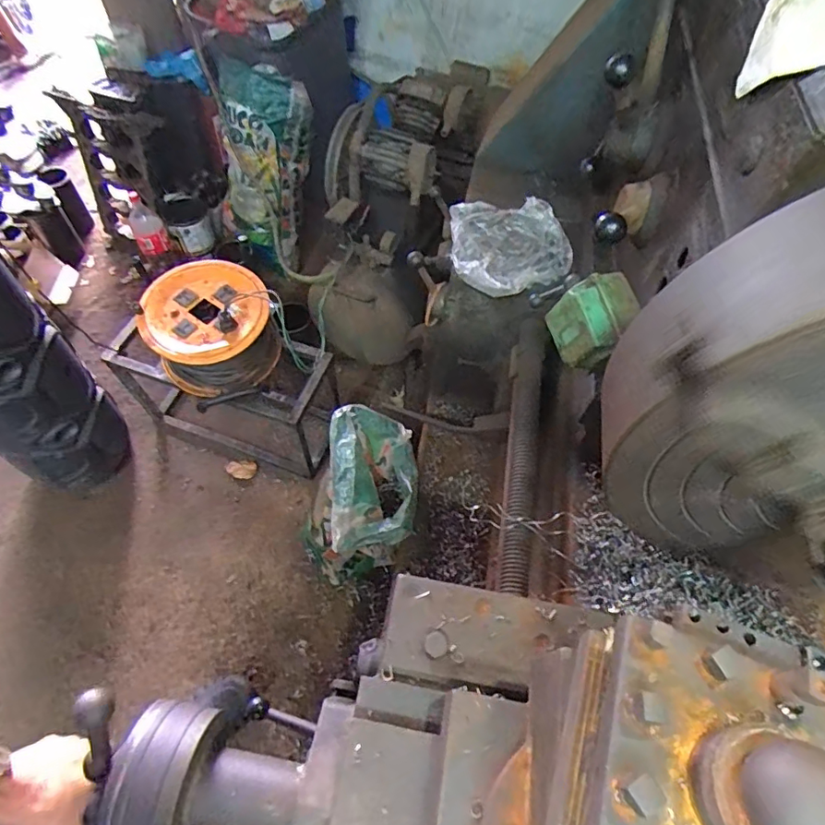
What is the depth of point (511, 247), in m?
0.902
